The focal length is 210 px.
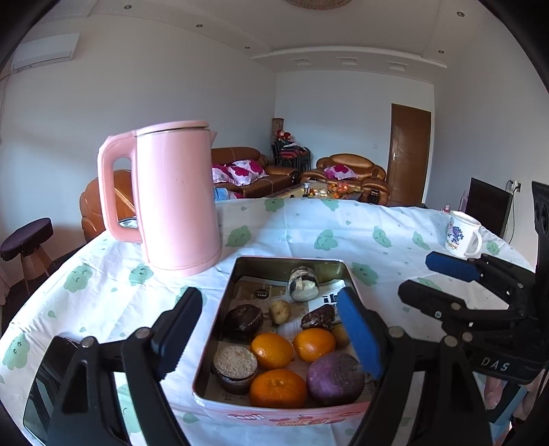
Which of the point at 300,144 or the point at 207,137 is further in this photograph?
the point at 300,144

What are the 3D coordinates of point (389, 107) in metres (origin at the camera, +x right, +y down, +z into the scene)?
(2.420, -2.538, 3.109)

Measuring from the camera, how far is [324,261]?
27.4 centimetres

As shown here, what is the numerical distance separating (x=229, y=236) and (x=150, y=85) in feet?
8.615

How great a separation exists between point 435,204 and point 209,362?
4.195 meters

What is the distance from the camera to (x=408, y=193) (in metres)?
3.547

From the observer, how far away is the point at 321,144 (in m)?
4.052

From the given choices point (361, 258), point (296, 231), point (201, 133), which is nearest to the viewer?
point (201, 133)

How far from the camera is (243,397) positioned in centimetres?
14.1

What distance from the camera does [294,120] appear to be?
411.6 centimetres

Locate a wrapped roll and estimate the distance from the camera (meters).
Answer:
(302, 284), 0.243 meters

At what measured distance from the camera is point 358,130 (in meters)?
3.589

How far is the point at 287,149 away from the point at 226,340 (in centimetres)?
421.2

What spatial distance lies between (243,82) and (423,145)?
12.161 ft

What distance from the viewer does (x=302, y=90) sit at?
3.770 meters

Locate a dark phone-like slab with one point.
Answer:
[45, 384]

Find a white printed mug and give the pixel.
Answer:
(461, 235)

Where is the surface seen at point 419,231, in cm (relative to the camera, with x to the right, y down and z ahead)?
(39.2, -1.0, 44.3)

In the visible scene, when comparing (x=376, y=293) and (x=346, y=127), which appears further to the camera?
(x=346, y=127)

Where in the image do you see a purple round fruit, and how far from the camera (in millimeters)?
[334, 377], 122 millimeters

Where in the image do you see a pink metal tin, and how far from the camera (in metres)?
(225, 302), 0.210 metres

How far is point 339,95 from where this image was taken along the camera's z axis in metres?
3.479

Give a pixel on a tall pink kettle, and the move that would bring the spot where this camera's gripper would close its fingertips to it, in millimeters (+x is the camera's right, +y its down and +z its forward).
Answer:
(175, 195), offset (-127, -88, 133)
